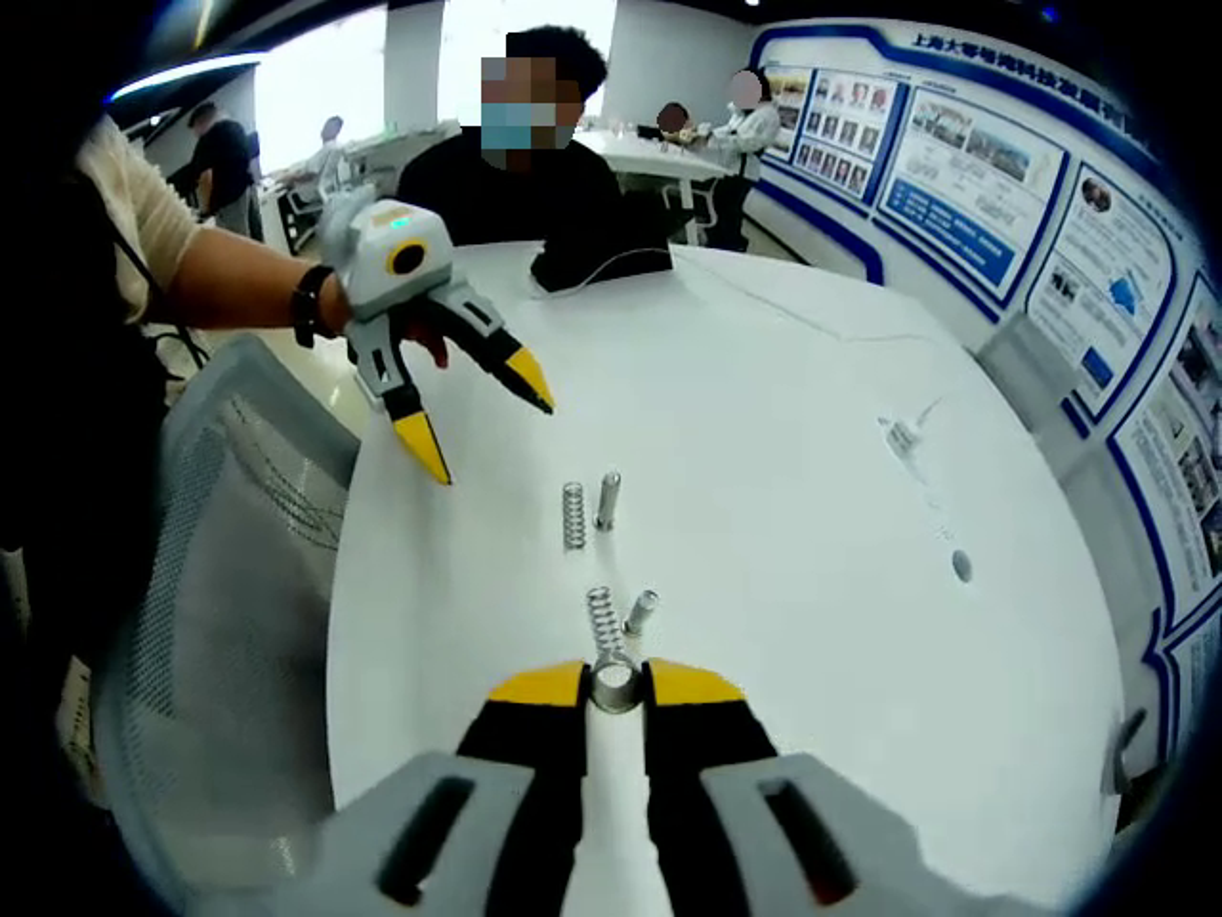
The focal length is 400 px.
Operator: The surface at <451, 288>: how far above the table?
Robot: 13.6 centimetres
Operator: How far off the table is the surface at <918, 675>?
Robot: 0.0 centimetres
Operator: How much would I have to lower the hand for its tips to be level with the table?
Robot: 13.2 centimetres
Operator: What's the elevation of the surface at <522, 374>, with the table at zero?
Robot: 9.7 centimetres
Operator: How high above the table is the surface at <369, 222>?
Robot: 20.5 centimetres
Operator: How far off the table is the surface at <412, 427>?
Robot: 9.8 centimetres
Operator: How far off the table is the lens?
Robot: 26.8 centimetres
